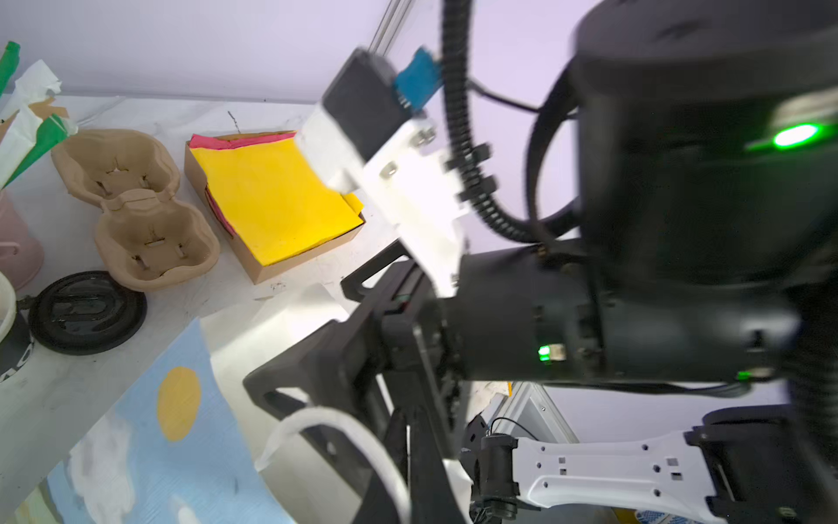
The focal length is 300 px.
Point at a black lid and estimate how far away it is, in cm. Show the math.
Position in the image: (85, 313)
Endpoints: (76, 273), (99, 351)
Apparent size = √((99 - 76)² + (351 - 273)²) = 81 px
Real size ≈ 8.8 cm
Distance from the camera = focal length · real size / apparent size = 300 · 8.8 / 81 = 32.6 cm
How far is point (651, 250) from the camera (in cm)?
7.8
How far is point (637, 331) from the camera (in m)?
0.100
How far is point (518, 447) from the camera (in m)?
0.383
